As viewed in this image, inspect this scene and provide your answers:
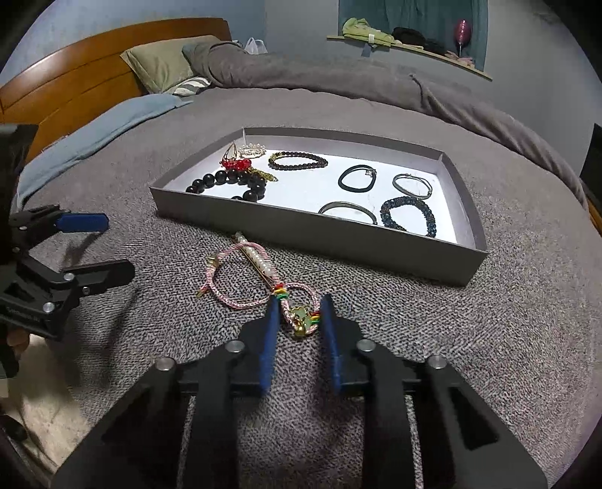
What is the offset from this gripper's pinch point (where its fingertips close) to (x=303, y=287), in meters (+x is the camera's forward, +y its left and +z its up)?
(0.011, -0.002, 0.012)

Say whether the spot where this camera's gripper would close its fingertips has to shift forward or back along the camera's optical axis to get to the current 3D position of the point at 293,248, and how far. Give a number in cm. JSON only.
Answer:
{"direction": "forward", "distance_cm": 3.8}

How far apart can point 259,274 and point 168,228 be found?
106mm

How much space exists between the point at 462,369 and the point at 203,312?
16.2 centimetres

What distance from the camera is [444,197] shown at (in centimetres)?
22.1

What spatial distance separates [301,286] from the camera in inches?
5.55

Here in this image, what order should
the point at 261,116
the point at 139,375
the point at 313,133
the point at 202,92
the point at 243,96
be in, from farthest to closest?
the point at 202,92, the point at 243,96, the point at 261,116, the point at 313,133, the point at 139,375

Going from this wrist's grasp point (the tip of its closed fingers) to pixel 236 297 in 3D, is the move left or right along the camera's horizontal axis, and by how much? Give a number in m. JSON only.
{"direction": "left", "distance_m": 0.040}

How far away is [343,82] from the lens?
634 millimetres

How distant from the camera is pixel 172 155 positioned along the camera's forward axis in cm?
33.1

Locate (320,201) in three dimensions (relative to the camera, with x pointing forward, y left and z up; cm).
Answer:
(21.7, -2.1, 4.3)

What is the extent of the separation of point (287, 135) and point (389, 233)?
23.7 cm

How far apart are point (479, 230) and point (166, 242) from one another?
0.828 feet

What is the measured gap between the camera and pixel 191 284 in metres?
0.145

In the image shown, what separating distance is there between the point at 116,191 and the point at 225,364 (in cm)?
32.3

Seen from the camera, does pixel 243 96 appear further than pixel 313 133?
Yes

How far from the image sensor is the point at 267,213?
156 millimetres

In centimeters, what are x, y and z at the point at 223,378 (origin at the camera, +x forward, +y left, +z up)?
(6.1, 2.3, -4.1)

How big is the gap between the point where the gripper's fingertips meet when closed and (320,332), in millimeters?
17

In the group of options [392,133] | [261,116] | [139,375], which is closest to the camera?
[139,375]

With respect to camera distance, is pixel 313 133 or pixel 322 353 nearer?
pixel 322 353

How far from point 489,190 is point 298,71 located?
0.784 metres

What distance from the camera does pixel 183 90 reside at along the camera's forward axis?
0.793m

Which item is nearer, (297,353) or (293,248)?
(297,353)

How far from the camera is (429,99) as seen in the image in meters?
0.525

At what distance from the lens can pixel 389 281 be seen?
0.474 feet

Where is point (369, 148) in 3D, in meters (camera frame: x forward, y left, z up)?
(0.275, -0.093, 0.130)
